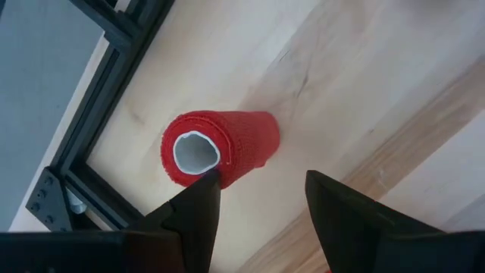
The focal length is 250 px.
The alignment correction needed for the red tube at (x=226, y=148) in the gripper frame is 1.8 centimetres left and 1.2 centimetres up.
